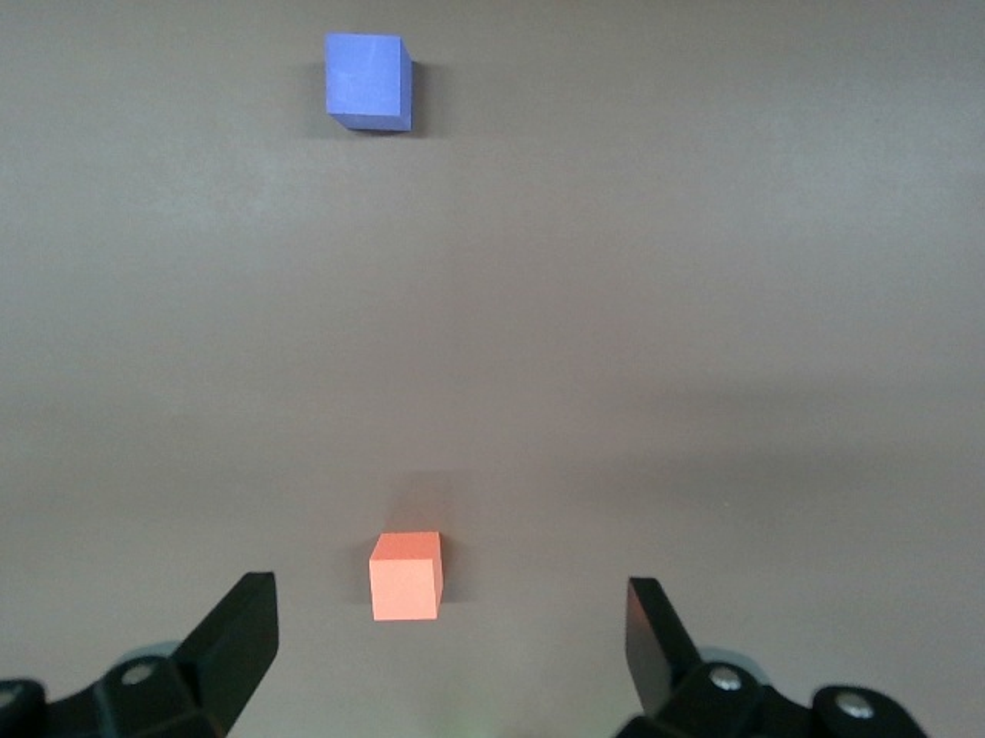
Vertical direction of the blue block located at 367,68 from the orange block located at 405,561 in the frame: up
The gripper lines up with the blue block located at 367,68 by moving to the left.
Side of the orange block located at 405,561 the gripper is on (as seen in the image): right
